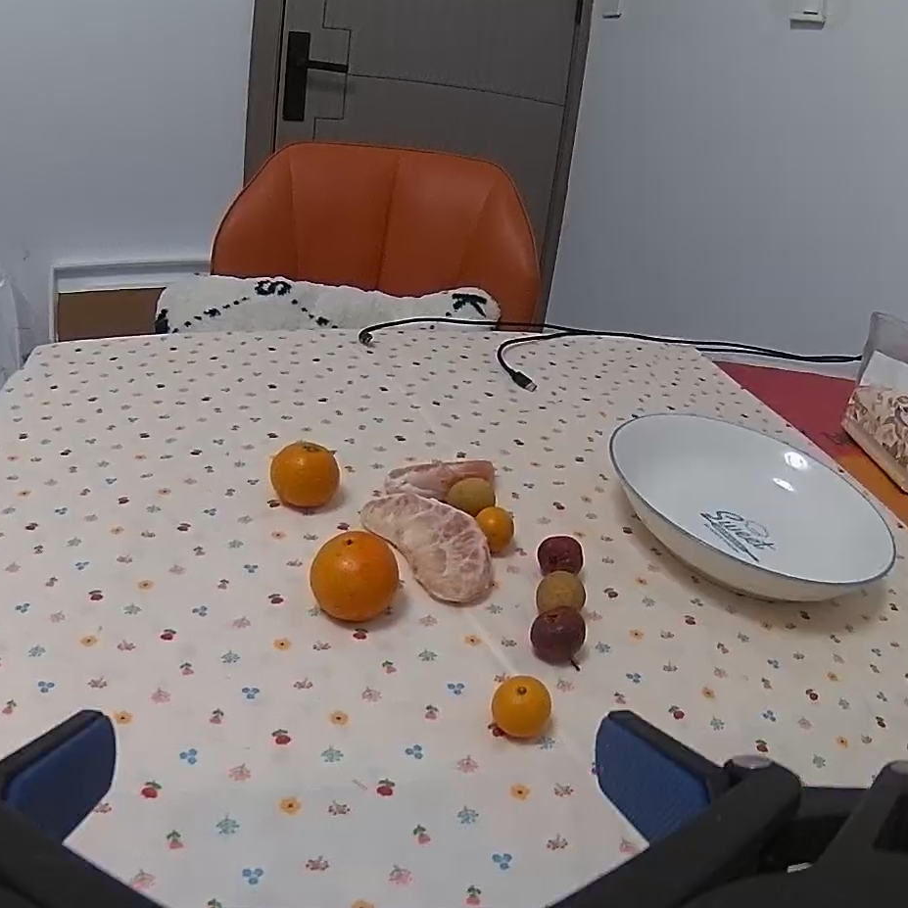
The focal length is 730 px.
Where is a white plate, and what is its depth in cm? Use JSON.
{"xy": [745, 505], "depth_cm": 46.1}
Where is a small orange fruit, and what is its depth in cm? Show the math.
Pixel: (305, 470)
Edges: (270, 475), (339, 475)
Apparent span = 339 − 270 = 69 px
True span ≈ 3.9 cm
Distance from the camera = focal length × true span / apparent span = 730 × 3.9 / 69 = 41.3 cm
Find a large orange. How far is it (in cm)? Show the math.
Pixel: (354, 576)
Edges: (354, 531), (354, 622)
Apparent span = 622 − 531 = 91 px
True span ≈ 4.2 cm
Distance from the camera = focal length × true span / apparent span = 730 × 4.2 / 91 = 33.7 cm
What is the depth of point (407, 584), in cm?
36.8
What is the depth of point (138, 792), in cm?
25.1
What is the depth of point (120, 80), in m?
1.421
